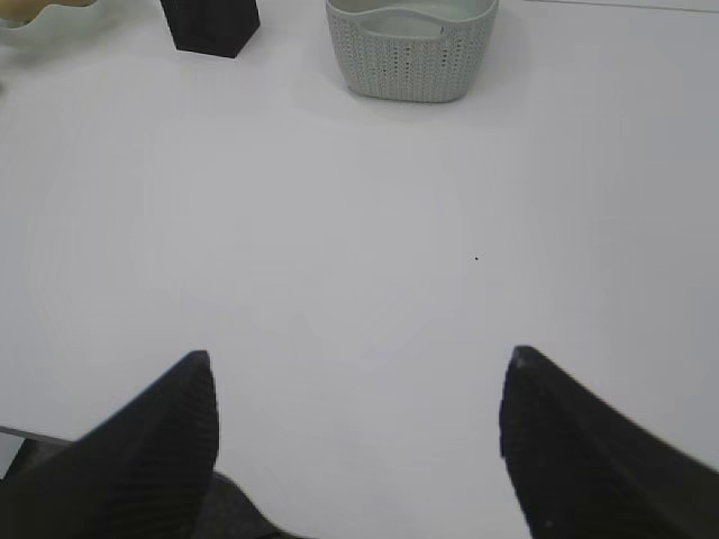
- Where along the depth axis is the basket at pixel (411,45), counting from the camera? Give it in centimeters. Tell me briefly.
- The basket at pixel (411,45) sits 46.8 cm from the camera.
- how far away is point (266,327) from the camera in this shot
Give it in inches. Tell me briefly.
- Point (266,327) is at a depth of 14.7 in.
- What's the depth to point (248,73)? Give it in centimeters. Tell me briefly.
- Point (248,73) is at a depth of 56.3 cm.
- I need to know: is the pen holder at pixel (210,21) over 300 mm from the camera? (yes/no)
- Yes
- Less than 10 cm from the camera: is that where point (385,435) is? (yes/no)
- No
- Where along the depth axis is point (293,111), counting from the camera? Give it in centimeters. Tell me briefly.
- From the lens, point (293,111) is about 52.2 cm away.
